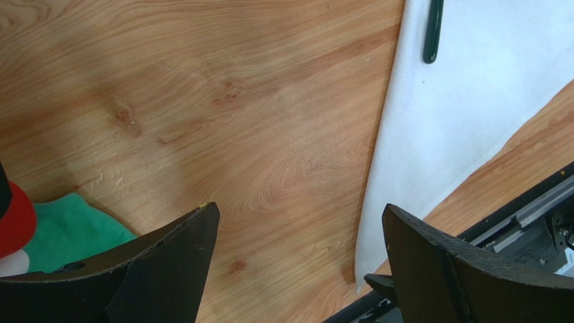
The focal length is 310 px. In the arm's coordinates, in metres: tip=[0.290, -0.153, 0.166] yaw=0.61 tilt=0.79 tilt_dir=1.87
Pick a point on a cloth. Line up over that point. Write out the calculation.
Cloth: pixel (518, 45)
Going straight down, the gripper lands at: (251, 171)
Error right in the image ≈ 0.334 m
Error up in the image ≈ 0.152 m
Image right, in the arm's axes = (cos(yaw), sin(yaw)) = (cos(0.61), sin(0.61)) = (0.820, 0.573)
Image up, in the arm's axes = (-sin(yaw), cos(yaw)) = (-0.573, 0.820)
Move = error right · image right + error up · image up = 0.334 · (0.820, 0.573) + 0.152 · (-0.573, 0.820) = (0.187, 0.316) m
Goal = tip + move = (0.290, -0.153) + (0.187, 0.316) = (0.477, 0.163) m
Length of the move = √(0.187² + 0.316²) = 0.367 m
Already lined up (within 0.02 m)? 0.367 ≥ 0.02, so no
